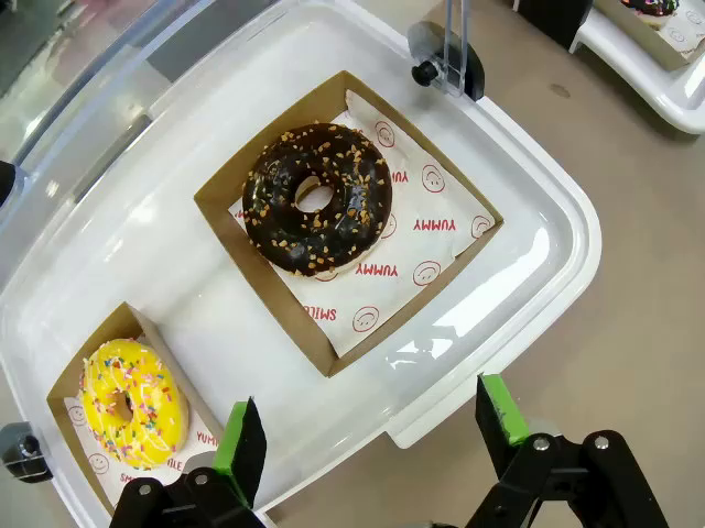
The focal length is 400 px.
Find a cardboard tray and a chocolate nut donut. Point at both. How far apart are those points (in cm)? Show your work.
Cardboard tray: at (324, 103), depth ≈ 24.5 cm
Chocolate nut donut: at (320, 241), depth ≈ 21.6 cm
Gap across the image ≈ 9.3 cm
Depth gap = 24.5 − 21.6 = 2.9 cm
Total distance = √(gap across the image² + depth gap²) = √(9.3² + 2.9²) = 9.7 cm
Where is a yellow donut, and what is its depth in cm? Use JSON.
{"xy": [143, 431], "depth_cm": 21.7}
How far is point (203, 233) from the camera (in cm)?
26.9
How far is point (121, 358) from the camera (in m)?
0.23
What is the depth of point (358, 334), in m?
0.23
